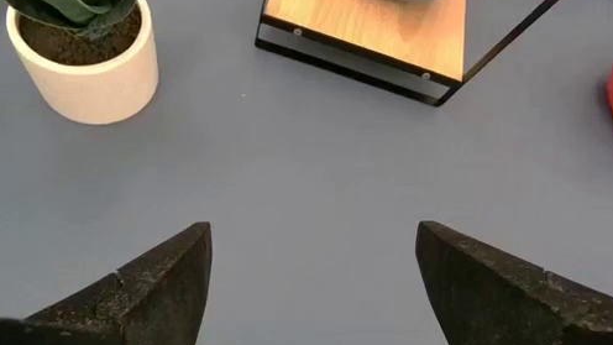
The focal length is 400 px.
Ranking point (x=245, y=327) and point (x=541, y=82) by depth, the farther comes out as point (x=541, y=82).
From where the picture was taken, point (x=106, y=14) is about 23.5cm away.
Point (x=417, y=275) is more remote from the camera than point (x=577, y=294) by 27.7cm.
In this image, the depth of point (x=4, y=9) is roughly 32.0cm.
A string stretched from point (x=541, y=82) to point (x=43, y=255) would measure 52.6cm.
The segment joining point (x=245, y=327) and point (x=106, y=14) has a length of 23.0cm.
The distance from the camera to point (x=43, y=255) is 26.6cm.
